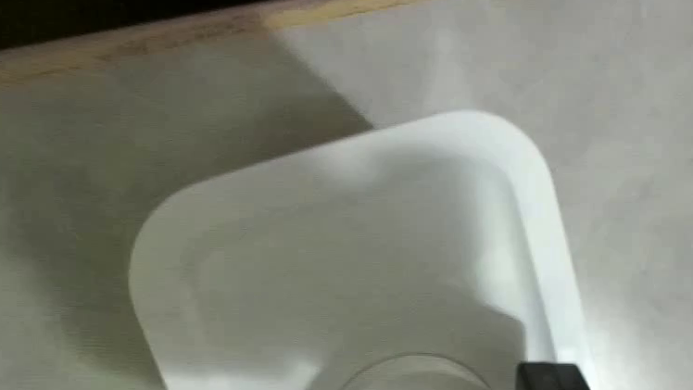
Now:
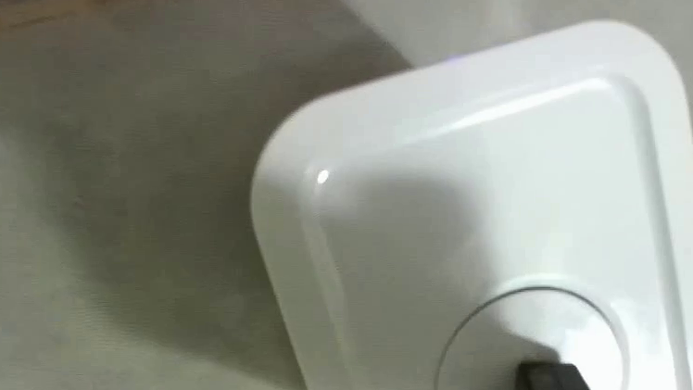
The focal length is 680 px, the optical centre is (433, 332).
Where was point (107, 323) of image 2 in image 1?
[98, 351]
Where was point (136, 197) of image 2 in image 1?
[130, 235]
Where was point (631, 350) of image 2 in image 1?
out of view
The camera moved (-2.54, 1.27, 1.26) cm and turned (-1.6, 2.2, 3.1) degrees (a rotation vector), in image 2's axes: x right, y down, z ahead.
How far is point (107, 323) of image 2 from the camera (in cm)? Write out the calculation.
Match in image 1: (98, 351)
Lens distortion: small
Without the rotation = (98, 351) rotated by (1.6, -2.2, -3.1) degrees = (66, 351)
Shift in x = 66 − 107 = -41 px
Pixels from centre = 66 − 433 = -367 px
Depth = (focal length × move right − pixels from centre × move ahead) ÷ shift = (680 × (-2.54) − (-367) × 1.26) ÷ (-41) = (-1727.2 − (-462.42)) ÷ (-41) = -1264.78 ÷ (-41) = 30.8 cm
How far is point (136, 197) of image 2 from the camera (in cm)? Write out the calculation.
Match in image 1: (130, 235)
Lens distortion: small
Without the rotation = (130, 235) rotated by (1.6, -2.2, -3.1) degrees = (91, 231)
Shift in x = 91 − 136 = -45 px
Pixels from centre = 91 − 433 = -342 px
Depth = (focal length × move right − pixels from centre × move ahead) ÷ shift = (680 × (-2.54) − (-342) × 1.26) ÷ (-45) = (-1727.2 − (-430.92)) ÷ (-45) = -1296.28 ÷ (-45) = 28.8 cm
